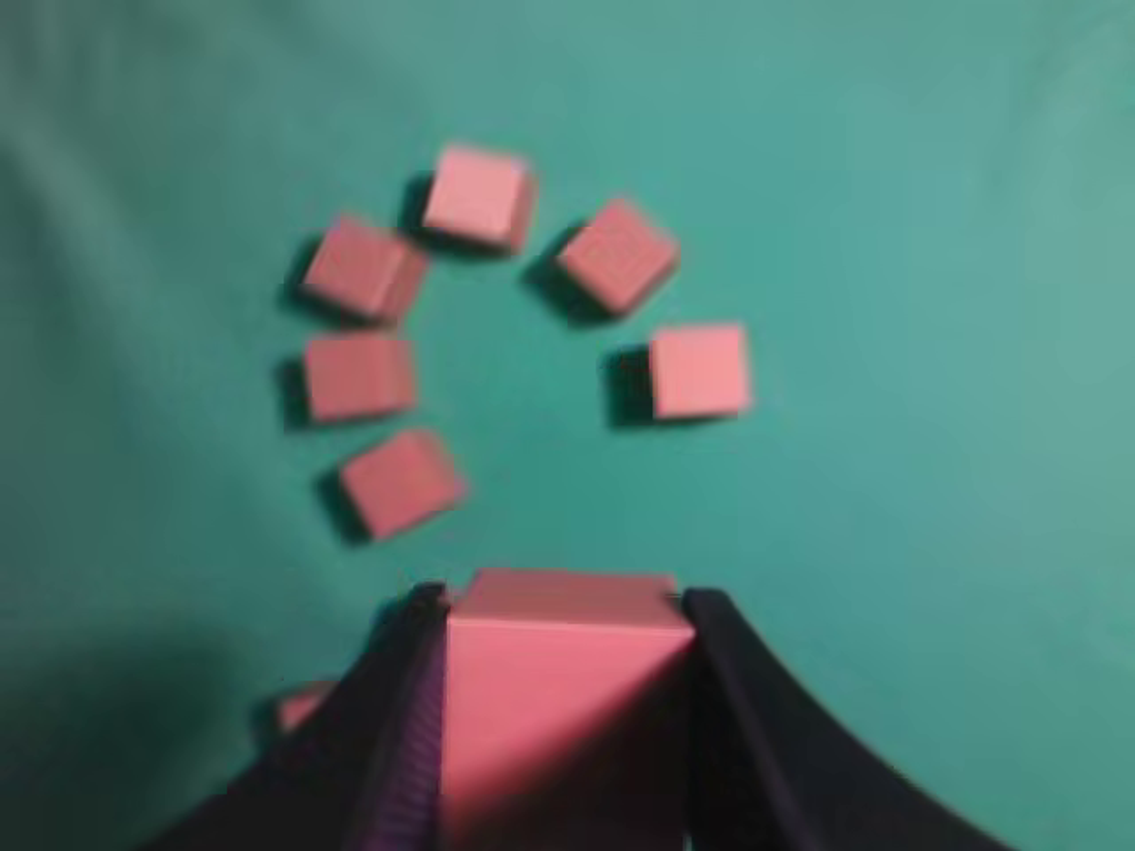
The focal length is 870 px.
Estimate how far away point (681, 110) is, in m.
0.34
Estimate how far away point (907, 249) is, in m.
0.32
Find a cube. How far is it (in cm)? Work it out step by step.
Pixel: (621, 256)
Edges: (588, 223), (653, 289)
Size in pixels = sqrt((653 - 588)^2 + (289 - 223)^2) = 93 px
Real size: about 3.3 cm
Distance from the camera = focal length * real size / size in pixels = 870 * 3.3 / 93 = 30.9 cm
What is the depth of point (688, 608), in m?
0.11
